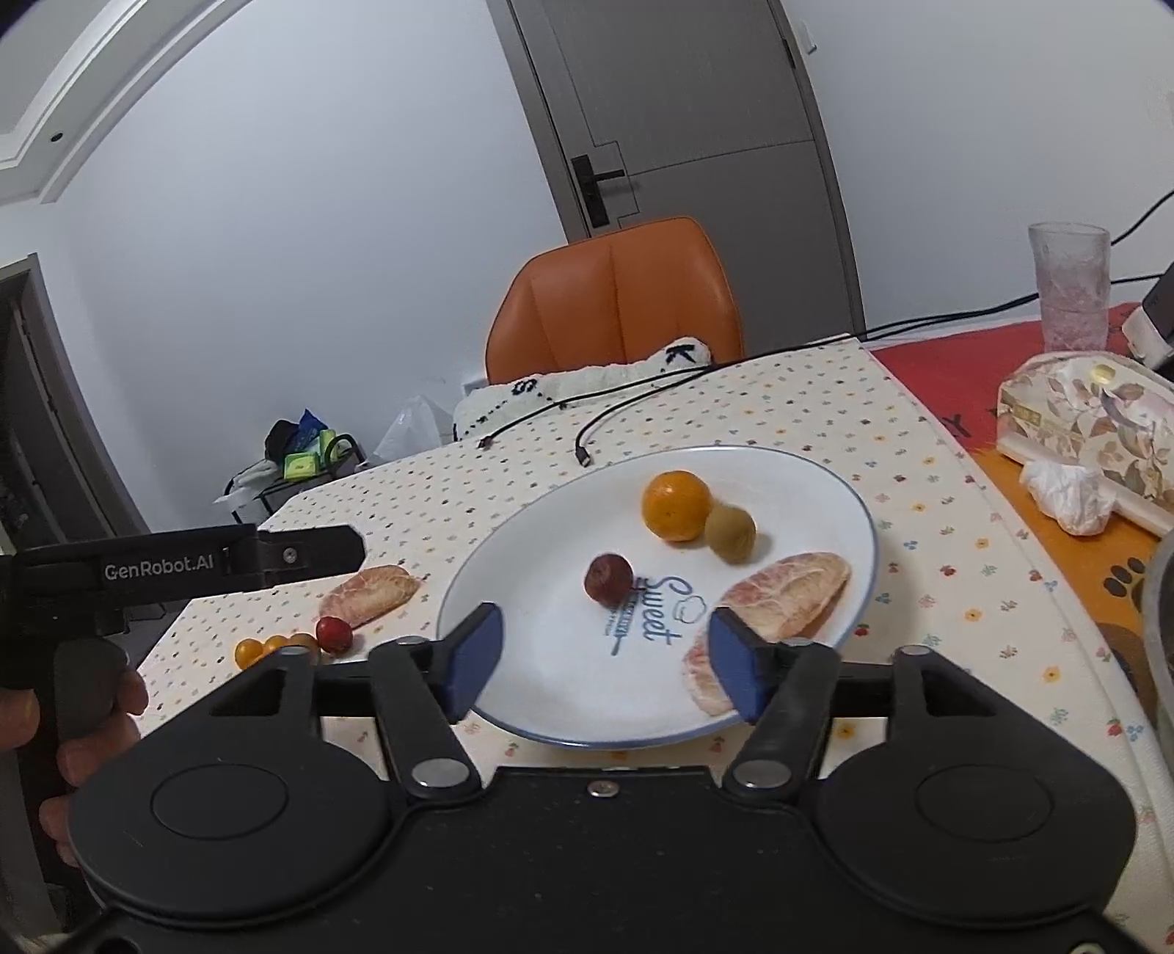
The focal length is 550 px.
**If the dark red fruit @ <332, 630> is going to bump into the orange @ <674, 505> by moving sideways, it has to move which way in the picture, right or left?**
right

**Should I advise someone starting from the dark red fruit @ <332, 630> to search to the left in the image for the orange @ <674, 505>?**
no

